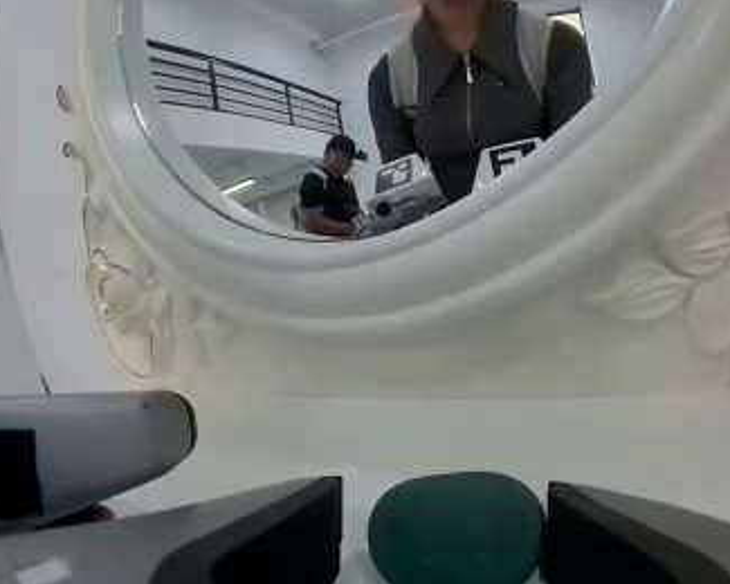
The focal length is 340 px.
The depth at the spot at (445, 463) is 13.6 cm.
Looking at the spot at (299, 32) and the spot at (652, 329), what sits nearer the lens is the spot at (652, 329).
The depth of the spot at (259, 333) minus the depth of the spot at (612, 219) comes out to 12.0 cm.
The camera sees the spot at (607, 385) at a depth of 13.1 cm.
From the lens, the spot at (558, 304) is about 13.4 cm away.
